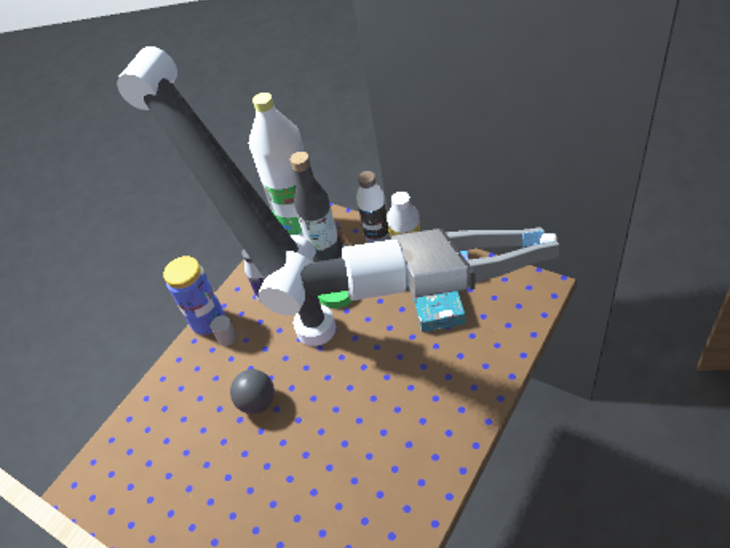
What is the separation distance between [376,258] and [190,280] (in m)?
0.42

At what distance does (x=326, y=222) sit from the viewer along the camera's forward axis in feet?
3.86

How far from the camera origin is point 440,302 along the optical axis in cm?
111.7

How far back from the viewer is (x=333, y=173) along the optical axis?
2.76 m

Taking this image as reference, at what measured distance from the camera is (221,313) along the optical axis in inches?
46.15

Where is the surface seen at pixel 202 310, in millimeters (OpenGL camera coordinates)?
(-276, -62, -1126)

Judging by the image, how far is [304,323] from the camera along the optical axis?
1.11 metres

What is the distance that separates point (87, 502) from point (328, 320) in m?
0.47

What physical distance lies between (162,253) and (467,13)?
1.72 metres

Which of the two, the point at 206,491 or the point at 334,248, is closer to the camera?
the point at 206,491

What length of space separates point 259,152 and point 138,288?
156.9 centimetres

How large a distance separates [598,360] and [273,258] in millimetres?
1272

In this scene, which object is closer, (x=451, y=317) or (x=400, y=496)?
(x=400, y=496)

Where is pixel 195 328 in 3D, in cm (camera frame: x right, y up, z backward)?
(-29.6, -9.5, -116.2)

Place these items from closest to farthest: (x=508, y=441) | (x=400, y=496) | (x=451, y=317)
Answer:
1. (x=400, y=496)
2. (x=451, y=317)
3. (x=508, y=441)

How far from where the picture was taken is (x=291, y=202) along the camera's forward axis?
46.82 inches

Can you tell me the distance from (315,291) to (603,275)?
982 millimetres

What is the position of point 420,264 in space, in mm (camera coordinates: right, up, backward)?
(63, 11, -772)

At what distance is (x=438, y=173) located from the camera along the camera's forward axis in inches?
62.81

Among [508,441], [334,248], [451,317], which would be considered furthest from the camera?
[508,441]

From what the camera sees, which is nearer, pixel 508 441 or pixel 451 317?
pixel 451 317

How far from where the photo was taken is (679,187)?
2.44 metres

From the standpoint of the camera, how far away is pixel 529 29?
1.21 meters
